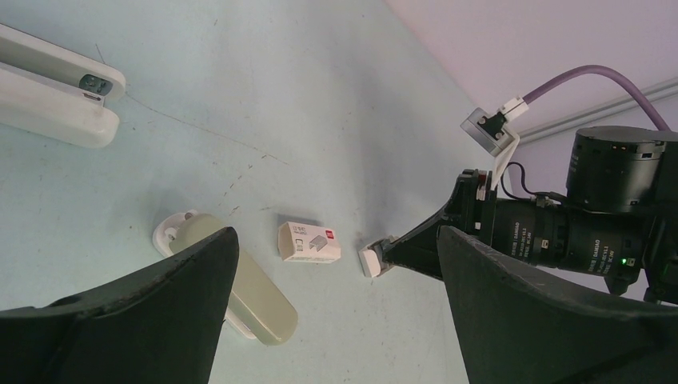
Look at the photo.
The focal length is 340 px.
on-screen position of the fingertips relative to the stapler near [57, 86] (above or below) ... below
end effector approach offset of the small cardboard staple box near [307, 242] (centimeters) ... 7.1
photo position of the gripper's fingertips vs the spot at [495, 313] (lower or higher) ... higher
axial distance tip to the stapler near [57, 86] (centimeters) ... 7.9
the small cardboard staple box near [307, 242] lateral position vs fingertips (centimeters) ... 2.6 to the left
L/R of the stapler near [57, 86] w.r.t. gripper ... left
